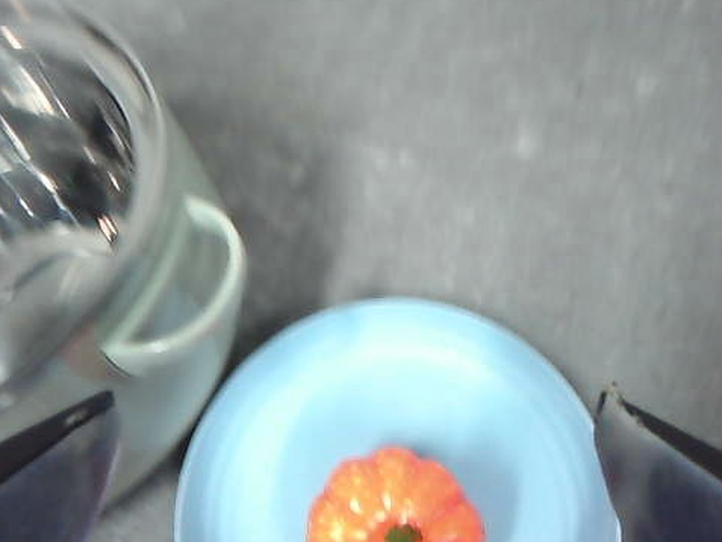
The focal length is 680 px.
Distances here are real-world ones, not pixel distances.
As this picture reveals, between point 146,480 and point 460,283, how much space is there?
196 millimetres

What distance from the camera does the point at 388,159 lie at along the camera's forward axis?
43.2cm

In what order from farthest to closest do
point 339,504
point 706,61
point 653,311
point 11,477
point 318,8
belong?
1. point 318,8
2. point 706,61
3. point 653,311
4. point 339,504
5. point 11,477

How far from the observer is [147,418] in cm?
28.8

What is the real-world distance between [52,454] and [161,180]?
0.176 m

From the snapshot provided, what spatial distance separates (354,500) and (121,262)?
13.0 centimetres

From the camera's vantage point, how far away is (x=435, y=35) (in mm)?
481

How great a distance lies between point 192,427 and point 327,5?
0.323 meters

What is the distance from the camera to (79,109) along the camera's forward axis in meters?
0.336

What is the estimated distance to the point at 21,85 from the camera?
1.103ft

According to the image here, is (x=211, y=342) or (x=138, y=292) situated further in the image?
(x=211, y=342)

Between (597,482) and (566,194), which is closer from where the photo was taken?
(597,482)

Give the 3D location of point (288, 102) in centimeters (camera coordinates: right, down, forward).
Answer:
(-4.9, -11.4, 46.3)

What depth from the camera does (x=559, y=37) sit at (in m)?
0.469

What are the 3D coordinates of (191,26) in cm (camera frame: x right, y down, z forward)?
(-12.5, -18.0, 50.7)

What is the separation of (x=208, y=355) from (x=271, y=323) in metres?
0.073

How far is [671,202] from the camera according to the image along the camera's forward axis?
1.305 feet

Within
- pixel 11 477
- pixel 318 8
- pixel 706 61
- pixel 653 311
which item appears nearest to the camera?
pixel 11 477

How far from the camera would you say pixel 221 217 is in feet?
0.904

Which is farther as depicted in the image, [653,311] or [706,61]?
[706,61]

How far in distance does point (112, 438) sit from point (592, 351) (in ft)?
0.946

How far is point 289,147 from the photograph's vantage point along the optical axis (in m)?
0.444

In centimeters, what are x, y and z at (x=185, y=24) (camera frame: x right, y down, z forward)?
(-13.0, -18.2, 50.8)
